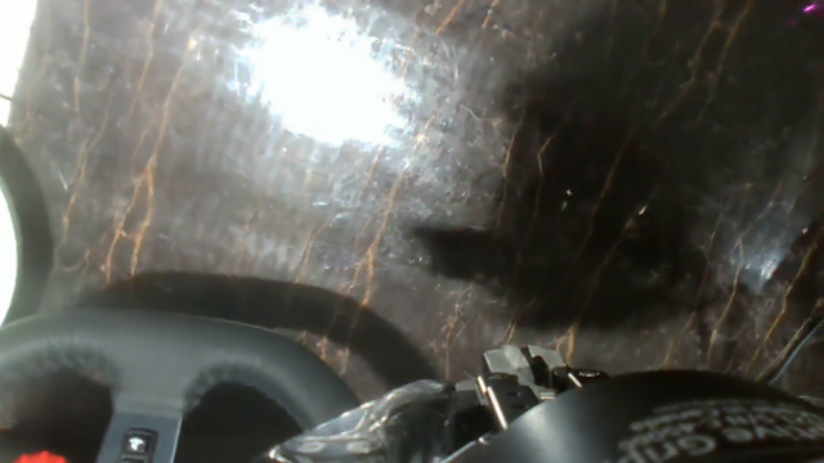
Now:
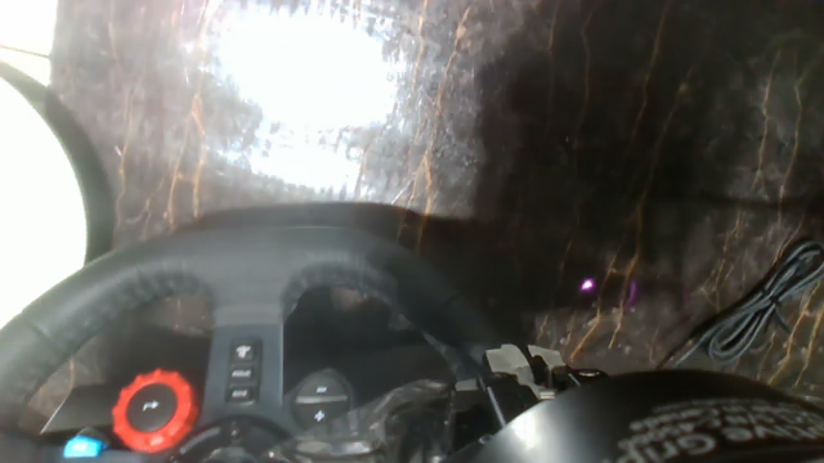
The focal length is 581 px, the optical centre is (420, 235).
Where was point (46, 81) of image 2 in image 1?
[5, 123]
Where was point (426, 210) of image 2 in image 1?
[365, 300]
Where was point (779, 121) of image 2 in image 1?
[722, 268]
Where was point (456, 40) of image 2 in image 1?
[415, 144]
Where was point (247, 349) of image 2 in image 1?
[140, 442]
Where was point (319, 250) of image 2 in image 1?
[232, 348]
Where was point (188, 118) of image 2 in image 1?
[140, 179]
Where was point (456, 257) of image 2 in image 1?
[387, 350]
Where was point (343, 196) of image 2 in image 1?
[283, 274]
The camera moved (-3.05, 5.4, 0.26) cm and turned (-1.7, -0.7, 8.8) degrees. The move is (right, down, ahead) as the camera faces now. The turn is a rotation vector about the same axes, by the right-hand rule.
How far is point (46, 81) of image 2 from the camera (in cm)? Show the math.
Match in image 1: (5, 123)
Lens distortion: small
Without the rotation = (5, 123) rotated by (1.7, 0.7, -8.8) degrees = (0, 170)
Parallax in y = 170 - 81 = 89 px
Pixels from centre = 170 - 235 = -65 px
Depth = (focal length * move down - pixels from centre * move ahead) / parallax = (581 * 5.4 - (-65) * 0.26) / 89 = (3137.4 - (-16.9)) / 89 = 3154.3 / 89 = 35.4 cm
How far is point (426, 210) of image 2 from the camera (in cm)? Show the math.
Match in image 1: (365, 300)
Lens distortion: small
Without the rotation = (365, 300) rotated by (1.7, 0.7, -8.8) degrees = (382, 290)
Parallax in y = 290 - 210 = 80 px
Pixels from centre = 290 - 235 = 55 px
Depth = (focal length * move down - pixels from centre * move ahead) / parallax = (581 * 5.4 - 55 * 0.26) / 80 = (3137.4 - 14.3) / 80 = 3123.1 / 80 = 39.0 cm
